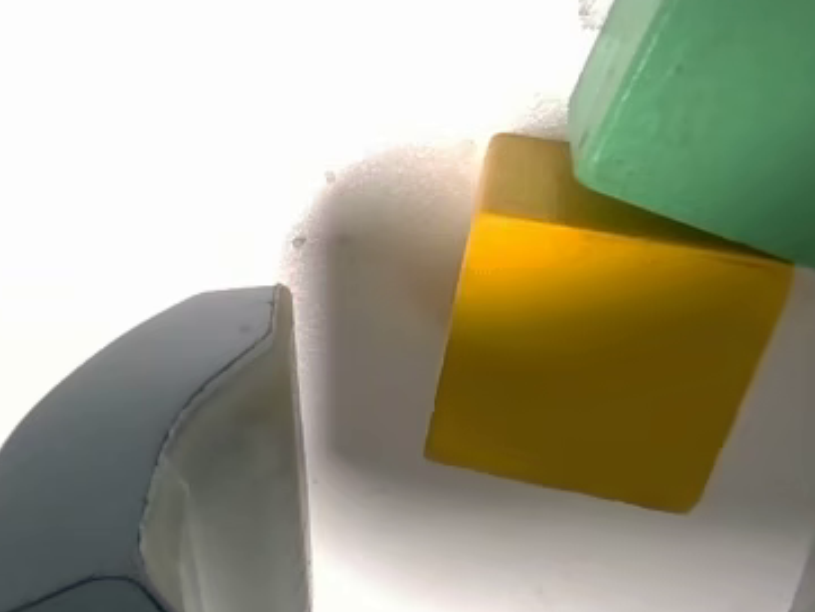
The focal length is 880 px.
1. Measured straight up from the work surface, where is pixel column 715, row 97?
about 3.8 cm
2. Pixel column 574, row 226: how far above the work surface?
about 3.7 cm
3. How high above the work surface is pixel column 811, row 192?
about 3.8 cm
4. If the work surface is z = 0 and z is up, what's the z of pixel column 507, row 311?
about 3.8 cm
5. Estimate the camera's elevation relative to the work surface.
about 15.0 cm
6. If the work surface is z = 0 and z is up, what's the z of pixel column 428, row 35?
about 0.0 cm
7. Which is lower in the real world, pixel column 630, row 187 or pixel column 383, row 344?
pixel column 383, row 344
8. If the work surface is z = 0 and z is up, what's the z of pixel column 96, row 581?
about 10.0 cm
